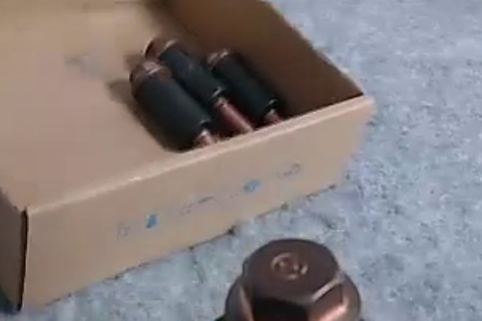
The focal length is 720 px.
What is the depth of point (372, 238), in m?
0.290
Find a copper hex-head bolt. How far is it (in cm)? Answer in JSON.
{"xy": [292, 302], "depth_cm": 10.4}
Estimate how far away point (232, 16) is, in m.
0.338
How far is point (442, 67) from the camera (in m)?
0.391
